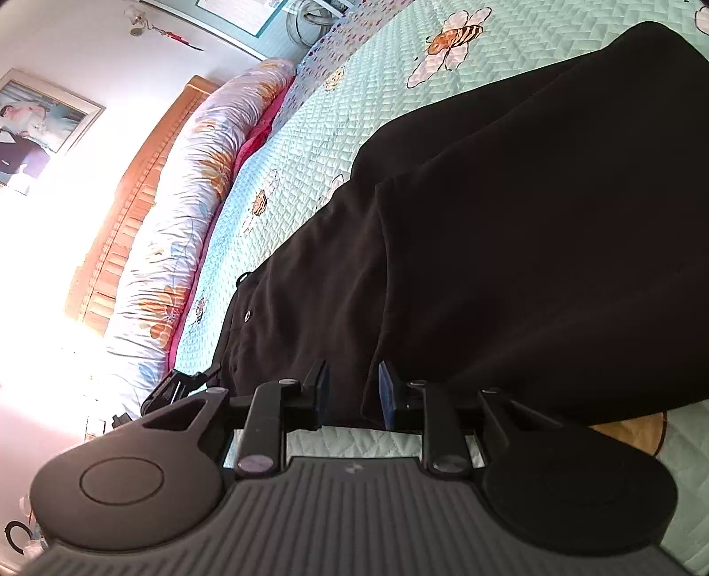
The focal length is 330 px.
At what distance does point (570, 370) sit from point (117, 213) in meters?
1.548

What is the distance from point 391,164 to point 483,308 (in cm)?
16.9

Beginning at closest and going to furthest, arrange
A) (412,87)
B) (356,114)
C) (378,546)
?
(378,546)
(412,87)
(356,114)

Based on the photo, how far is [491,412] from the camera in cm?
7.5

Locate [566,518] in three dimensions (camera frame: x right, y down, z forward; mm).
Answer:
(34, 37, 36)

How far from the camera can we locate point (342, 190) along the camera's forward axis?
13.32 inches

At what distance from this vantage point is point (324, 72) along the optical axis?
89.1 cm

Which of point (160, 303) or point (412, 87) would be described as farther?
point (160, 303)

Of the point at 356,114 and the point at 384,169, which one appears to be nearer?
the point at 384,169

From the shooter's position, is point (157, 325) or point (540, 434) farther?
point (157, 325)

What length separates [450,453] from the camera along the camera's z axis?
0.059 metres

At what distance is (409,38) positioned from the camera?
44.9cm

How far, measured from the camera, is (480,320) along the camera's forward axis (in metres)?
0.150

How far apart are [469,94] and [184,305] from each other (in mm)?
910

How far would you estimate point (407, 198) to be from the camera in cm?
21.2

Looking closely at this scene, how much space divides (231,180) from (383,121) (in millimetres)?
861

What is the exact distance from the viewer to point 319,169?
519 millimetres

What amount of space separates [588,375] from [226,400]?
129mm

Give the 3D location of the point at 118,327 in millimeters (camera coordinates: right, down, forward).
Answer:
(-679, 101, 756)

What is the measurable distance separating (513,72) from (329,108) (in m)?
0.481

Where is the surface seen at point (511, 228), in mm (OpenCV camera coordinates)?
(76, -31, 149)

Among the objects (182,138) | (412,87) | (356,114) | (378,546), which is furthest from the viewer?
(182,138)

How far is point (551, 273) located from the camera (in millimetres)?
128
